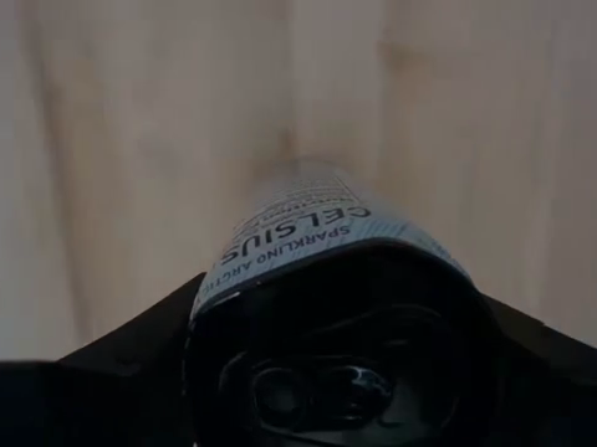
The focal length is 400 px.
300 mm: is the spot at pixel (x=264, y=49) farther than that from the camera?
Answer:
no
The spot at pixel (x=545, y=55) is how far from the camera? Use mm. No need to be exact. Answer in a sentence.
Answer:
It's roughly 211 mm from the lens.
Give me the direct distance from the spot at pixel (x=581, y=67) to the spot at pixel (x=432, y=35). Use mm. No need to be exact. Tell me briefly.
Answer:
About 81 mm apart.
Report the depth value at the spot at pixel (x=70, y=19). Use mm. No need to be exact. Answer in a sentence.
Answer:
It's 209 mm away.
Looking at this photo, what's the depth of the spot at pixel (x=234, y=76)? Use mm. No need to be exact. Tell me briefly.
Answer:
215 mm, roughly.
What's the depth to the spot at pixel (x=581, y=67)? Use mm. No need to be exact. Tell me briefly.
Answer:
About 212 mm from the camera.
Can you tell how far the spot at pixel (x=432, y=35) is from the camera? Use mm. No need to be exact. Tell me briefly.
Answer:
209 mm.
